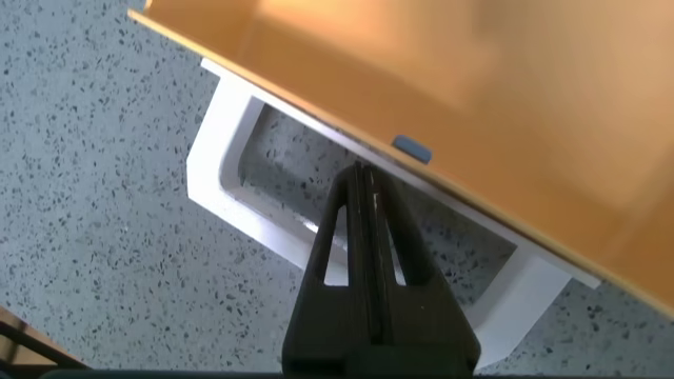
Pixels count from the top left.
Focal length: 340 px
Any white handle in view? Write 1 for yes and 0 for no.
1
Pixel [603, 156] and pixel [408, 316]: which is further from the camera? Tell me briefly.
Pixel [603, 156] is farther.
What's the camera's distance to pixel [63, 118]? Answer in meters. Tell me briefly.
Somewhere near 0.193 meters.
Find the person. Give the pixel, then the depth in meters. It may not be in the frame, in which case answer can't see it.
can't see it
